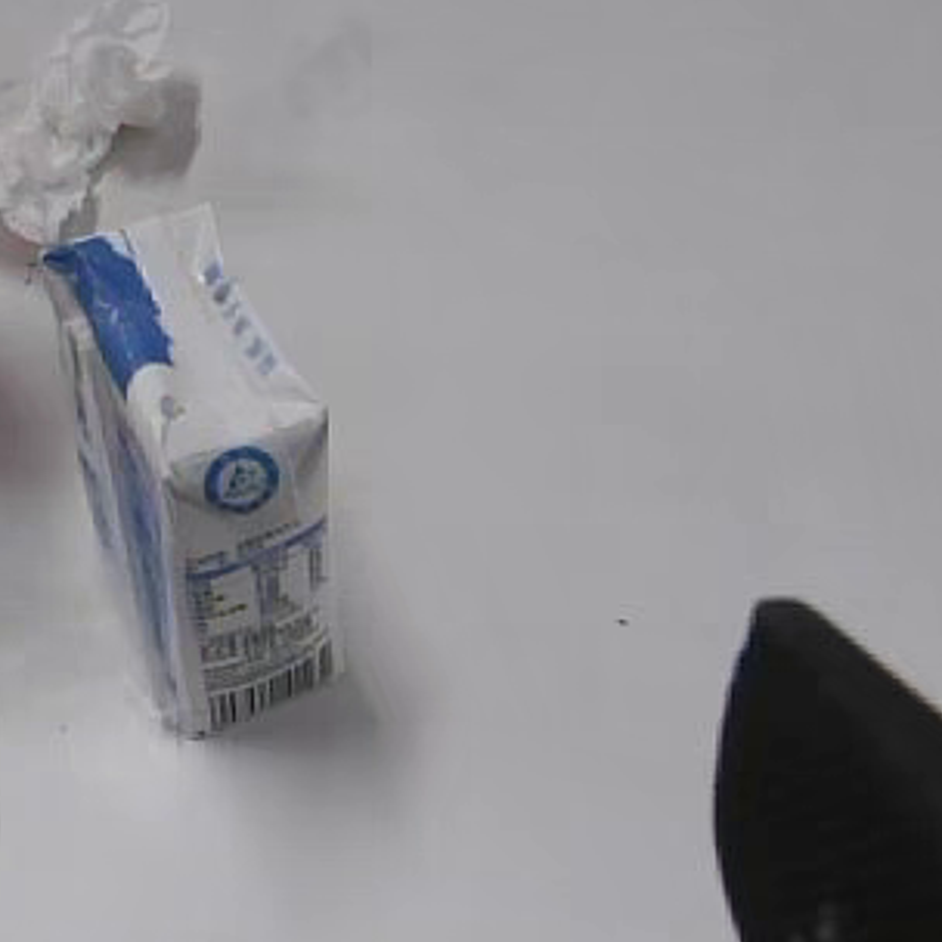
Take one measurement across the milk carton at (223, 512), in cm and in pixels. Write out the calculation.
True span ~ 11.2 cm
Endpoints: (143, 225), (277, 702)
Span in pixels = sqrt((277 - 143)**2 + (702 - 225)**2) = 495 px
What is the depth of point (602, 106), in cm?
49.3
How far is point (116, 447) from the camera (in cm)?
29.9
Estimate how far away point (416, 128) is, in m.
0.484
